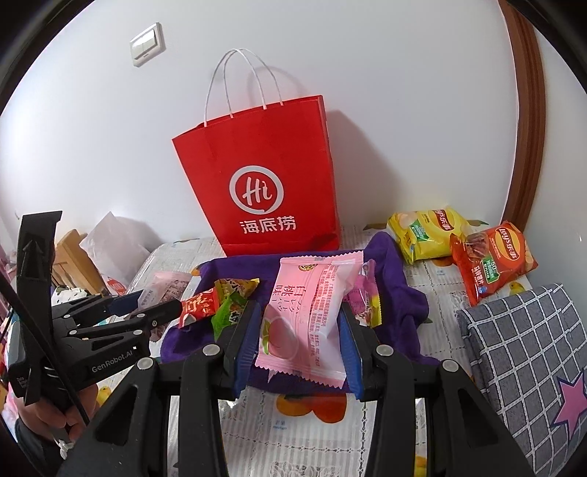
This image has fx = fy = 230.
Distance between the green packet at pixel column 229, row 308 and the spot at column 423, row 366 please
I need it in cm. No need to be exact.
26 centimetres
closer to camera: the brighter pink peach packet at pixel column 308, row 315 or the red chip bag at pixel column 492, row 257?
The brighter pink peach packet
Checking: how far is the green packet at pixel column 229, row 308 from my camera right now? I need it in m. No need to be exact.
0.28 metres
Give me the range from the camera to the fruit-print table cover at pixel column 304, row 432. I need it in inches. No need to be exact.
8 inches
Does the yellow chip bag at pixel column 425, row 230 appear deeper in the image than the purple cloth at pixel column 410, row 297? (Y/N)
Y
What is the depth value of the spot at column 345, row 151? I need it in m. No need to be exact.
0.39 metres
